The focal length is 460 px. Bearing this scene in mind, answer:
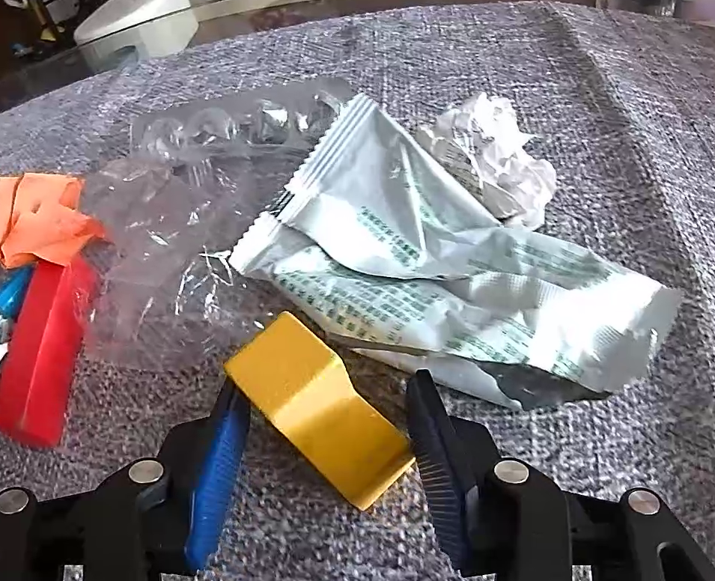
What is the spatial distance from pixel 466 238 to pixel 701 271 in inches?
3.49

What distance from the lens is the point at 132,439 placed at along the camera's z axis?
134 mm

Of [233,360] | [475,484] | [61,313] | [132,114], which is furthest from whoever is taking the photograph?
[132,114]

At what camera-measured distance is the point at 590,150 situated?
0.171 metres

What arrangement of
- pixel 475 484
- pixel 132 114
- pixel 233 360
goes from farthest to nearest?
pixel 132 114 > pixel 233 360 > pixel 475 484

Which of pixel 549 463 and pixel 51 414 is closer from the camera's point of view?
pixel 549 463

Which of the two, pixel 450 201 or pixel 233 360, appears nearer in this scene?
pixel 233 360

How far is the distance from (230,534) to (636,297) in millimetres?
135

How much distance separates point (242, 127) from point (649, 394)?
0.605ft

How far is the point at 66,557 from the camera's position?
0.059 metres

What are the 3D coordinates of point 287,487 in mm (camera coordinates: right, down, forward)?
(-19, 55, 120)

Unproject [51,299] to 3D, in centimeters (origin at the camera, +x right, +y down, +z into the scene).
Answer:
(-11.5, 0.5, 14.7)

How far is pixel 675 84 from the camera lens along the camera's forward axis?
0.192 m

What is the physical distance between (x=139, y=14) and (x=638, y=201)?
3.917ft

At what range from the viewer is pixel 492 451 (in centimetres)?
8.6

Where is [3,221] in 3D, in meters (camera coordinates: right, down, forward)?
(-0.148, -0.028, 0.150)

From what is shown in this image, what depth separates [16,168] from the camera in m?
0.252

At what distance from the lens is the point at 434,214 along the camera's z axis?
0.140 m

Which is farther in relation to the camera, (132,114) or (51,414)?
(132,114)

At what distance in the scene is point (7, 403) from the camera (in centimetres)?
12.4

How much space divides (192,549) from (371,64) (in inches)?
9.32

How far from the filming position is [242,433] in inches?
4.08

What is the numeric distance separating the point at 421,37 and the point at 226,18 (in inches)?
7.19
